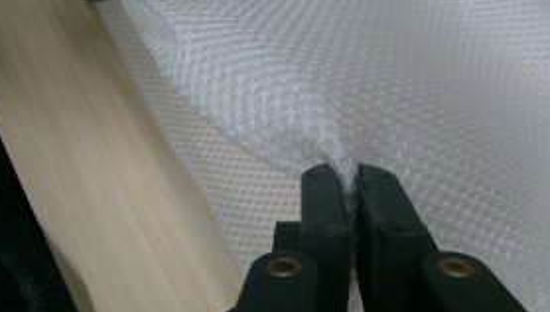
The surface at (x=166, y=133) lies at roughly 219 millimeters from the camera.
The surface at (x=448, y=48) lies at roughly 196 millimeters from the camera.
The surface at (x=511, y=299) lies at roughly 58 millimeters from the camera.
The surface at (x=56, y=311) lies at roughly 189 millimeters from the camera.
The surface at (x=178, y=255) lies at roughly 199 millimeters from the camera.
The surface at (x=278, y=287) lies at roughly 65 millimeters from the camera.
